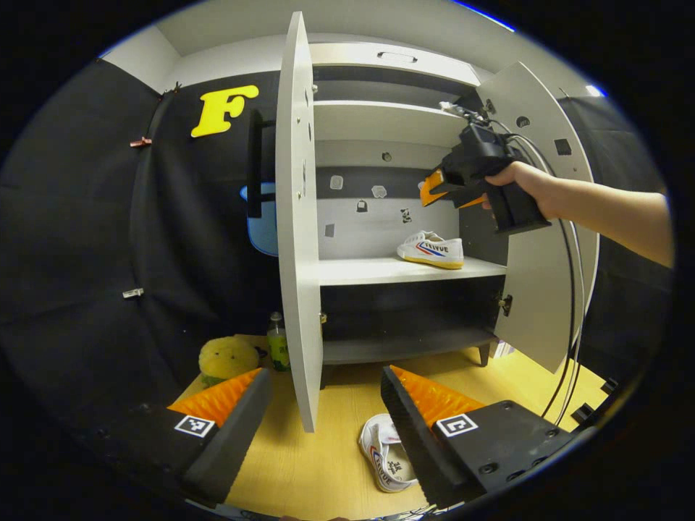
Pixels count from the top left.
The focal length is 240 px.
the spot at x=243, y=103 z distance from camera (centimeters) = 70.0
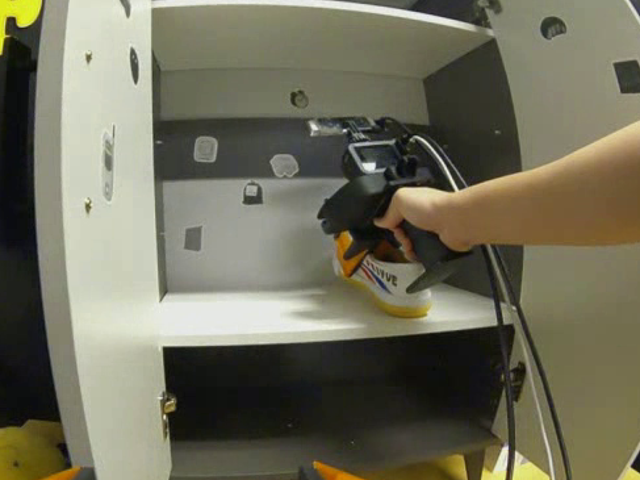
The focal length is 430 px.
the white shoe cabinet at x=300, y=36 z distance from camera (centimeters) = 58.1
